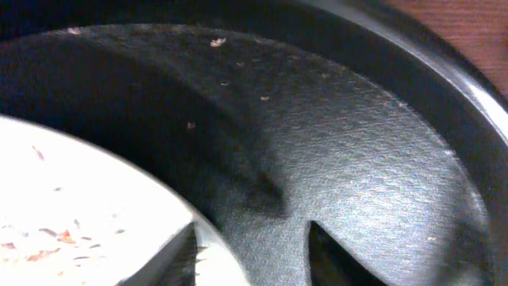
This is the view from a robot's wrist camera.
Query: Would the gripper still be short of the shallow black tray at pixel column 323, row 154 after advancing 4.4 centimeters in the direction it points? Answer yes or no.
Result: no
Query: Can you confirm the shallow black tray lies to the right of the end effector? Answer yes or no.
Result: yes
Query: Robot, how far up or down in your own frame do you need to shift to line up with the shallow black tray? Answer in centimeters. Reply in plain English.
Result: I'd say 2.4 centimeters up.
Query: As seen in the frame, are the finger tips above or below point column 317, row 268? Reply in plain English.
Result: The finger tips appear above point column 317, row 268 in the frame.
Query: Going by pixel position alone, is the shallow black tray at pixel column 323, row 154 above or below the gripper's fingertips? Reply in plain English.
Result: The shallow black tray at pixel column 323, row 154 appears above the gripper's fingertips in the camera image.
